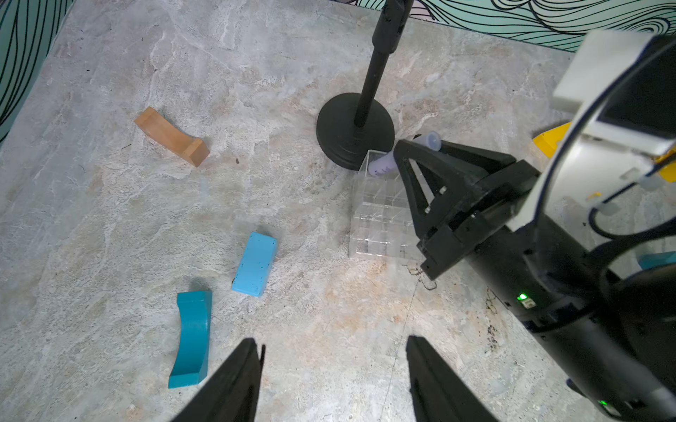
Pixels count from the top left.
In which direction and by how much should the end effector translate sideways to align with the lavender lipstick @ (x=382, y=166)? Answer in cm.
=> About 4.9 centimeters to the right.
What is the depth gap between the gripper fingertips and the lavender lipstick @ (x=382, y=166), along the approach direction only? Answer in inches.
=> Around 6.7 inches forward.
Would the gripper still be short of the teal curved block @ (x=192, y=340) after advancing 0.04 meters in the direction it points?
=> Yep.
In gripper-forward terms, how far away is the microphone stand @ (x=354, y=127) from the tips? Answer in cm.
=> About 27.3 centimeters.
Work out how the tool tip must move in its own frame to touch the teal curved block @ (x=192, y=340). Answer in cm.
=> The gripper should go 13.7 centimeters to the left, 11.9 centimeters down and 9.2 centimeters forward.
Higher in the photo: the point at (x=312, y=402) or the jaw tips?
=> In the photo, the jaw tips appear higher than the point at (x=312, y=402).
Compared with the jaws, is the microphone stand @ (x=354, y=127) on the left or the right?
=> Looks like right.
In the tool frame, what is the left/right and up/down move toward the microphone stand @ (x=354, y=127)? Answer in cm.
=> The alignment correction needed for the microphone stand @ (x=354, y=127) in the gripper's own frame is 2.9 centimeters to the right and 4.2 centimeters up.
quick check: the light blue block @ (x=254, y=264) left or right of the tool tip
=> The light blue block @ (x=254, y=264)? left.
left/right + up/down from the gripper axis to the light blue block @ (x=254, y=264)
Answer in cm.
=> To line the gripper up with the light blue block @ (x=254, y=264) in its own frame, it should move 8.0 centimeters to the left and 6.3 centimeters down.
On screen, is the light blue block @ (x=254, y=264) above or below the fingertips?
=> In the picture, the light blue block @ (x=254, y=264) is above the fingertips.
